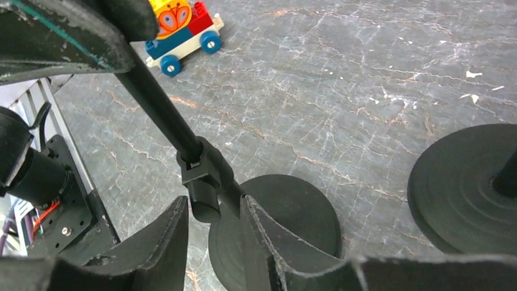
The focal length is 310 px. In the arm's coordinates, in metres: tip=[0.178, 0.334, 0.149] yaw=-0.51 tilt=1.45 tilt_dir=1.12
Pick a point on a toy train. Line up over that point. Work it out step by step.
Toy train: pixel (188, 32)
Spot straight below the gripper: (214, 201)
Gap right in the picture ≈ -0.081 m
Gap up in the picture ≈ 0.297 m
Picture right, in the arm's axes = (cos(yaw), sin(yaw)) = (cos(-0.51), sin(-0.51)) = (0.873, -0.488)
Picture up, in the arm's axes = (-sin(yaw), cos(yaw)) = (0.488, 0.873)
Move = gap right × picture right + gap up × picture up = -0.081 × (0.873, -0.488) + 0.297 × (0.488, 0.873) = (0.074, 0.299) m
Goal = tip + move = (0.178, 0.334) + (0.074, 0.299) = (0.252, 0.633) m
Length of the move = √(0.074² + 0.299²) = 0.308 m
Lined up to begin with (within 0.02 m)? 0.308 ≥ 0.02, so no
